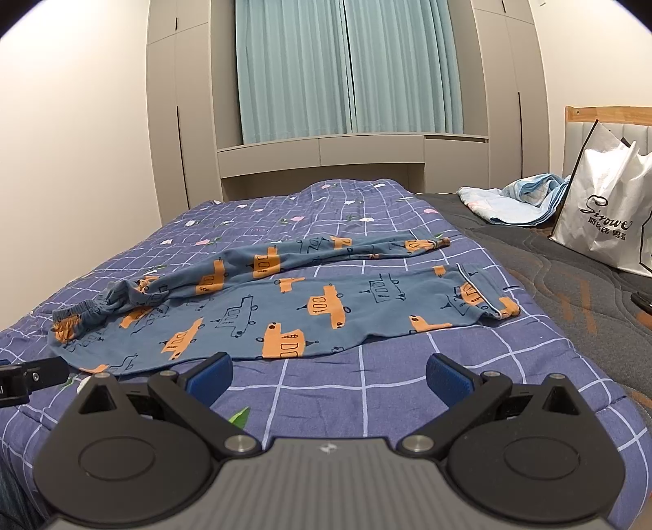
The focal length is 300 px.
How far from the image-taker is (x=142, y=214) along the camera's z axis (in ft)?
5.839

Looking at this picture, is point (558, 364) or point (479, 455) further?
point (558, 364)

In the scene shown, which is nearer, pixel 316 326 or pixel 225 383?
pixel 225 383

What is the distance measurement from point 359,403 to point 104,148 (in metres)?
2.011

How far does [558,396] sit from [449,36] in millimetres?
2809

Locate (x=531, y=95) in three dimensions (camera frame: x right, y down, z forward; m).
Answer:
(1.448, -1.347, 1.497)

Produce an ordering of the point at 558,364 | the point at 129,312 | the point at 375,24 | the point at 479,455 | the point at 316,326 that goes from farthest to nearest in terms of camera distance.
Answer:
the point at 375,24
the point at 129,312
the point at 316,326
the point at 558,364
the point at 479,455

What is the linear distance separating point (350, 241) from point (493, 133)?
1.780m

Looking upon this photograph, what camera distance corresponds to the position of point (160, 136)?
5.775ft

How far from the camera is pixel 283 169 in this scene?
1.880 meters

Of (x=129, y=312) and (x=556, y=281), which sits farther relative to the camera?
(x=556, y=281)

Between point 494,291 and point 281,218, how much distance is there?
74.4 cm

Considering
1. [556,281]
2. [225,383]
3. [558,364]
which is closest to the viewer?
[225,383]

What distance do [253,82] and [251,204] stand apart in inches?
58.33

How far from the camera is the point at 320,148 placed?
1809 millimetres

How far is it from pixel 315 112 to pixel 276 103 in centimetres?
33.2

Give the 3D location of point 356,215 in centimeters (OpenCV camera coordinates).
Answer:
(7.5, -18.7, 82.8)

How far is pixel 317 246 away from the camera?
545mm

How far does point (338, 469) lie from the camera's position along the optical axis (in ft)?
0.158

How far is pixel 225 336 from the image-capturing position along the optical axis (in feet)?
1.037

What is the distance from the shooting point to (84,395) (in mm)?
61

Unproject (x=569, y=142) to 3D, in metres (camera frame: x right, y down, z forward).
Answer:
(1.342, -0.785, 1.150)

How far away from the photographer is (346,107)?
6.782 feet
